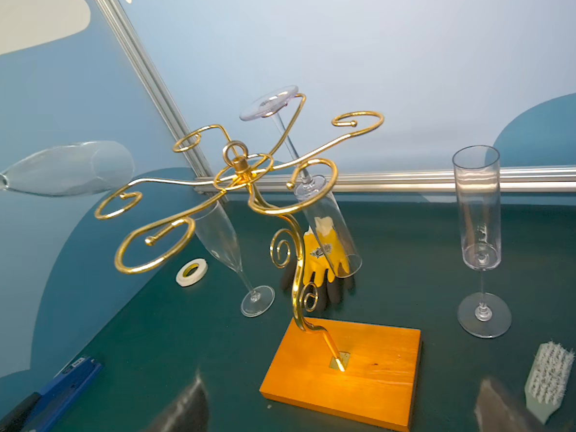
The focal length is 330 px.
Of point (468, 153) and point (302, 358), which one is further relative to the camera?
point (302, 358)

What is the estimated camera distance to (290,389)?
0.46 metres

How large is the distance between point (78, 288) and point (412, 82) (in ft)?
2.72

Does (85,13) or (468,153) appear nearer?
(468,153)

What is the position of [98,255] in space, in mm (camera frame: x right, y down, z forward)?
(-436, 87, 853)

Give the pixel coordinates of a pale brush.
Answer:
(548, 377)

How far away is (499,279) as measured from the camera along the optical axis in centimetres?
46.4

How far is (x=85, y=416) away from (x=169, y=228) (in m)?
0.55

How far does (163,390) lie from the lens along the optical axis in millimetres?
586

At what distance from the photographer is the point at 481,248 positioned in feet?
1.17

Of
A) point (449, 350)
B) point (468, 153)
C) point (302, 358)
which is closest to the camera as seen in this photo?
point (468, 153)

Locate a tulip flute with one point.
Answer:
(220, 241)

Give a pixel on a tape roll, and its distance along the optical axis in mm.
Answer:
[191,272], 825 mm

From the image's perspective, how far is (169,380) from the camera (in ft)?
1.96

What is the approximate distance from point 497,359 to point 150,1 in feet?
3.03

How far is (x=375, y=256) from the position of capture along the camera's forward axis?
2.009ft

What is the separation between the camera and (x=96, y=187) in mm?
352

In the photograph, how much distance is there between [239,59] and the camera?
2.395ft

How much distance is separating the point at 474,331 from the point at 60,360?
0.85 meters

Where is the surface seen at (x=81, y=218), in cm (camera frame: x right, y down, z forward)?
(-45.8, 0.5, 82.2)
